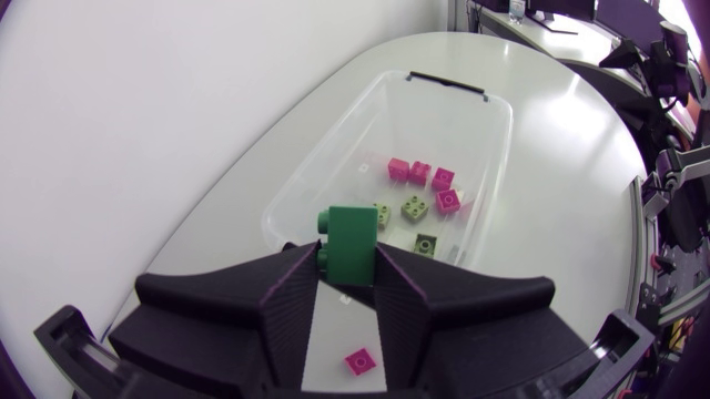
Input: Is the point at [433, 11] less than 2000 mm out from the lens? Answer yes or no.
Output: yes
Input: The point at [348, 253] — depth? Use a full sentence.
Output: Looking through the camera, the point at [348, 253] is about 100 mm away.
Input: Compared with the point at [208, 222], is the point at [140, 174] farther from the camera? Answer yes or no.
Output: no
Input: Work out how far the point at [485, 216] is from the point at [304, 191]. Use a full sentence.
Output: The vector from the point at [485, 216] to the point at [304, 191] has a length of 176 mm.
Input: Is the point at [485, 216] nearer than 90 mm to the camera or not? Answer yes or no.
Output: no
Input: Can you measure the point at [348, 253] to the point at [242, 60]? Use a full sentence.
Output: Between the point at [348, 253] and the point at [242, 60], the distance is 503 mm.
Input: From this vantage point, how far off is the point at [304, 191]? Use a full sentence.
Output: Measured from the camera, the point at [304, 191] is 258 mm away.
